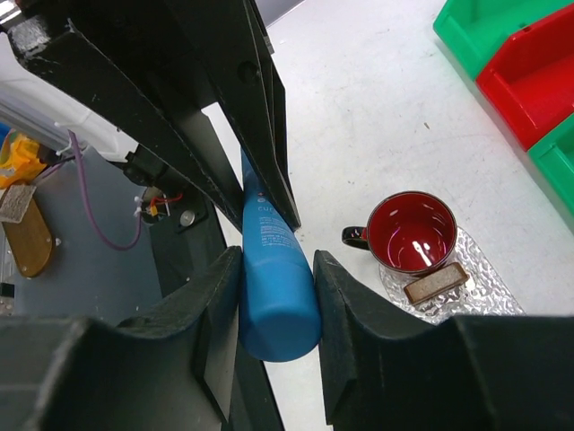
Query: So how far away from us is the surface at (x=359, y=385) in this picture (m)?
Result: 0.065
Query: So how far away from us is the surface at (x=378, y=22) in this picture (m)?
Result: 0.594
Query: So how far away from us is the surface at (x=335, y=203) in this picture (m)?
Result: 0.507
Query: So how far away from us is the surface at (x=60, y=277) in this picture (m)?
Result: 0.701
Query: So how far away from us is the surface at (x=46, y=136) in this picture (m)?
Result: 0.769
